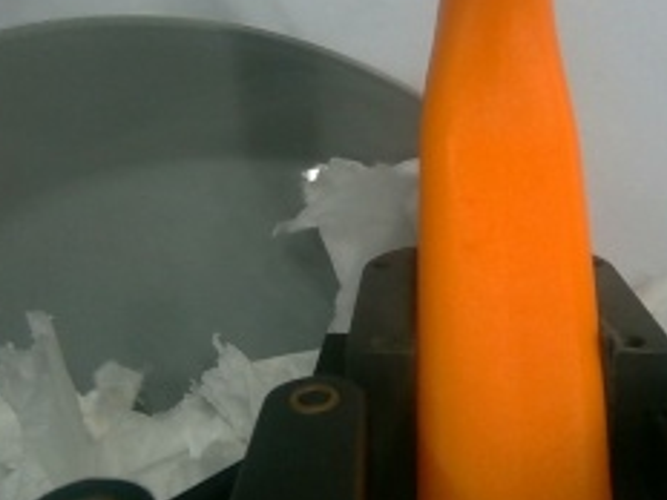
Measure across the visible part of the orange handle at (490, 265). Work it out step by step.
Actual size ≈ 2.2 cm
Opposite edges: (420, 268), (589, 261)
Apparent size = √((589 - 420)² + (268 - 261)²) = 169 px
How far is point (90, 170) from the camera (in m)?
0.171
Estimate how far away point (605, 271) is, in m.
0.097
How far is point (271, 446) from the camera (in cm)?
6.4
